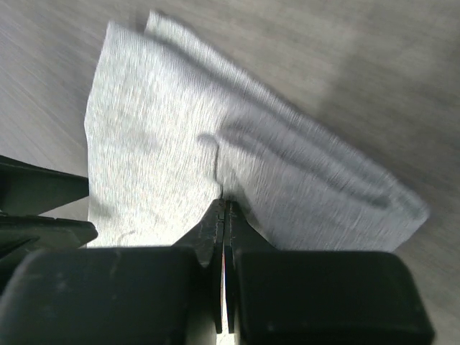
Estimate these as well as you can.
With the gripper as reference, the cloth at 185,132 sits to the left.
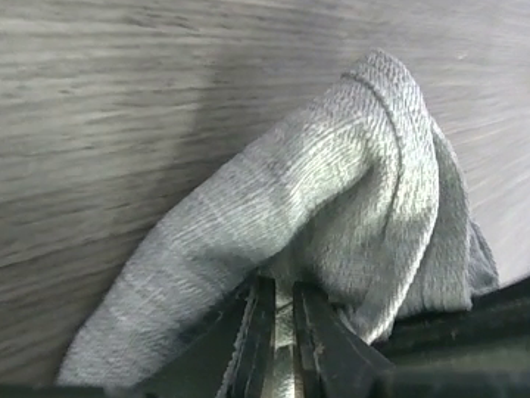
With the gripper as reference, the cloth at 345,201 sits to the right.
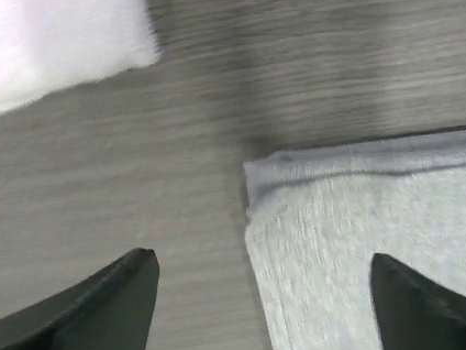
With the gripper as reference, the cloth at 25,20 sits to the left.
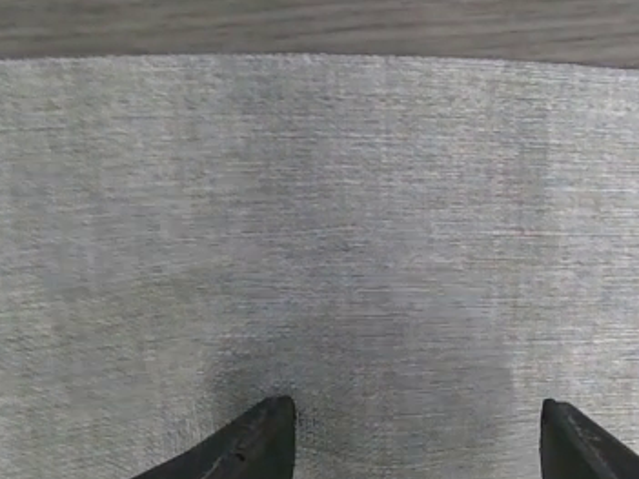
With the gripper as reference, the cloth at 104,250 sits to the left.
